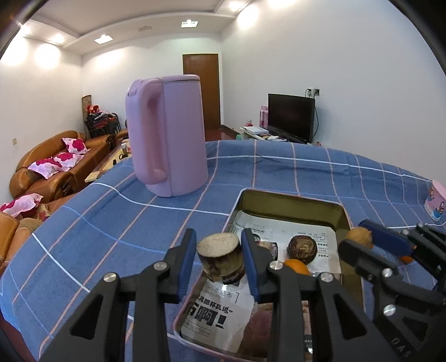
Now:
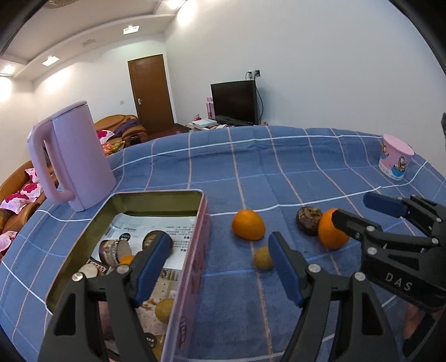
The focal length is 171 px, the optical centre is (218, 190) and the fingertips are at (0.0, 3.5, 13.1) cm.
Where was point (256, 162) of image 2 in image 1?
[348, 185]
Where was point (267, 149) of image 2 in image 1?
[355, 176]
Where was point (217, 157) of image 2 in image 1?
[317, 173]
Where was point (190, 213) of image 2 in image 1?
[317, 222]
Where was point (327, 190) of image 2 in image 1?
[397, 220]
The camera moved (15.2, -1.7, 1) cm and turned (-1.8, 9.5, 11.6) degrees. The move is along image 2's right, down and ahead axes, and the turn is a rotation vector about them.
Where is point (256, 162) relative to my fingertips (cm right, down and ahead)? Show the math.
In image 1: (348, 185)
Lens distortion: too large to triangulate
Depth ≈ 32.9 cm
Right of the camera ≈ 7.6 cm
Down from the camera ≈ -5.5 cm
From the fingertips = (right, down, depth) − fingertips = (7.6, -5.5, 32.9) − (0.0, 3.5, 13.1) = (7.6, -9.0, 19.8) cm
Between the fingers? no
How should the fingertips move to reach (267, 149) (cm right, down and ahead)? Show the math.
In image 1: (355, 176)
Lens distortion: too large to triangulate
Depth ≈ 33.7 cm
Right of the camera ≈ 10.2 cm
Down from the camera ≈ -8.4 cm
From the fingertips = (right, down, depth) − fingertips = (10.2, -8.4, 33.7) − (0.0, 3.5, 13.1) = (10.2, -11.9, 20.6) cm
Between the fingers? no
